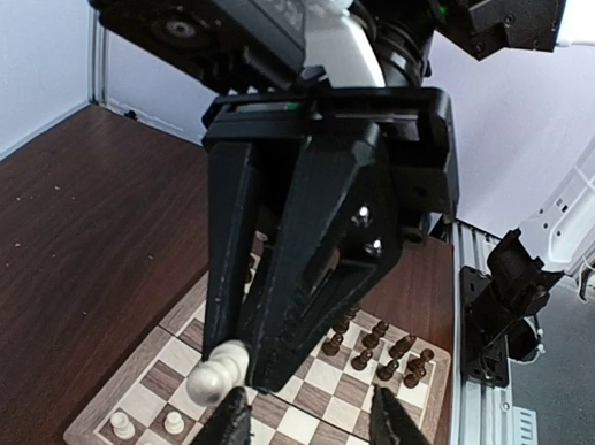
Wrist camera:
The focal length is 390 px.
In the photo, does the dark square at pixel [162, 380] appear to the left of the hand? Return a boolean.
True
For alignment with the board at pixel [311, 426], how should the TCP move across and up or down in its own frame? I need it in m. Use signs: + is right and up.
[0.001, -0.218]
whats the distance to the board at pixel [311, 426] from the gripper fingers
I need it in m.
0.256
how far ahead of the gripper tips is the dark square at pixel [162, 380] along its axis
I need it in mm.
147
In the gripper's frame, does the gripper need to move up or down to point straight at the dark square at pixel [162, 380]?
down
